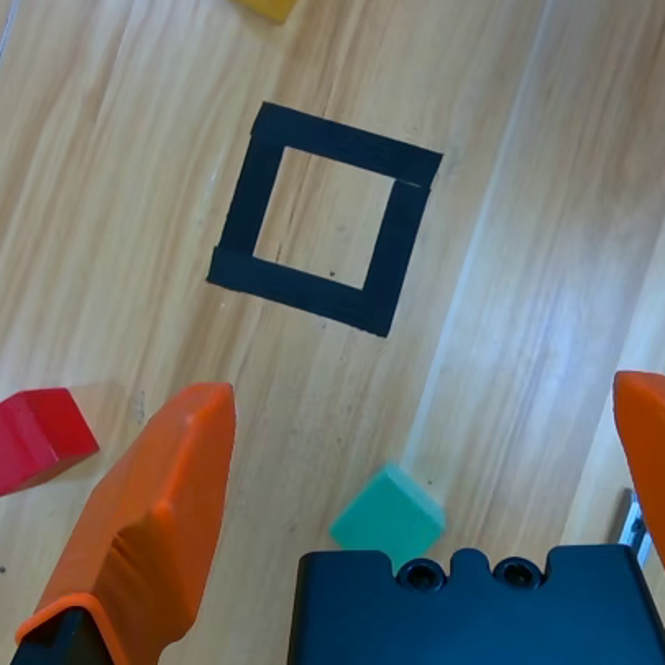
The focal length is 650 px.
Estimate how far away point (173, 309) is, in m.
0.353
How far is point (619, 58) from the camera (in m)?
0.335
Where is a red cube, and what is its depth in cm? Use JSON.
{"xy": [27, 439], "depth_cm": 31.7}
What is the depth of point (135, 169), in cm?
35.5
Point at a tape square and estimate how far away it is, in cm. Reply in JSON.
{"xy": [324, 215], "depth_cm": 34.6}
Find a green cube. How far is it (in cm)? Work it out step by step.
Location: (388, 516)
Endpoints: (357, 495), (425, 552)
Apparent span = √((425 − 357)² + (552 − 495)²) = 89 px
Actual span ≈ 4.1 cm
Distance from the camera = focal length × actual span ÷ apparent span = 650 × 4.1 ÷ 89 = 29.9 cm
